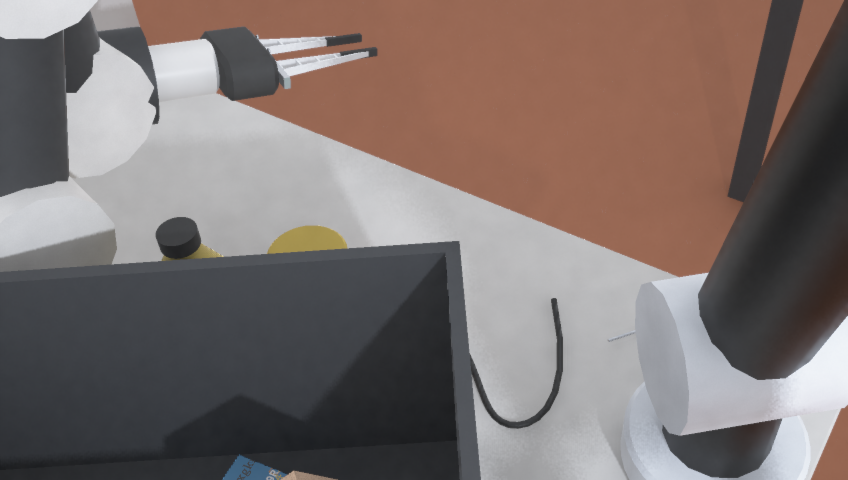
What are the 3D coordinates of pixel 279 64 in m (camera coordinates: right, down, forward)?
(-0.124, -0.151, 0.821)

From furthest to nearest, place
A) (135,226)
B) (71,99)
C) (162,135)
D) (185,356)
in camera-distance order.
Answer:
(162,135), (135,226), (71,99), (185,356)

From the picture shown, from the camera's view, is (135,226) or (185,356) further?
(135,226)

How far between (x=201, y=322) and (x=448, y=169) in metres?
1.79

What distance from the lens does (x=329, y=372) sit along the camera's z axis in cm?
69.4

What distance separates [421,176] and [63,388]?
434mm

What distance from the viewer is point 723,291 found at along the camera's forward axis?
555 millimetres

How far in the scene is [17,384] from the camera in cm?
69.0

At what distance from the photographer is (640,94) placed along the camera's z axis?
2577 mm

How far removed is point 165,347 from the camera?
2.186ft

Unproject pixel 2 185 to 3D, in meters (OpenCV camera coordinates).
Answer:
(-0.287, -0.037, 0.650)

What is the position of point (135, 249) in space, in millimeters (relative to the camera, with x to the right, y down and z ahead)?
(-285, 9, 943)

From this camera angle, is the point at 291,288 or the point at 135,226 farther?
the point at 135,226

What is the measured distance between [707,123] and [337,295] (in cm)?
203.2

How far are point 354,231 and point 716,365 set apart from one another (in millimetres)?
441

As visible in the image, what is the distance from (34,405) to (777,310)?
525 millimetres

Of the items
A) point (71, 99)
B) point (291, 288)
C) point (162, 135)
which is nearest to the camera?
point (291, 288)

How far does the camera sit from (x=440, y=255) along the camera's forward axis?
61.1 centimetres

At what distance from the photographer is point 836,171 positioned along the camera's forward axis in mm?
419

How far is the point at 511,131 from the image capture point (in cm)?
249.8

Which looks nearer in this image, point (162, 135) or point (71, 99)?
point (71, 99)

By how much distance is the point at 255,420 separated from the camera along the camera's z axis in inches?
28.85

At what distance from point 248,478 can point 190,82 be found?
0.33 m
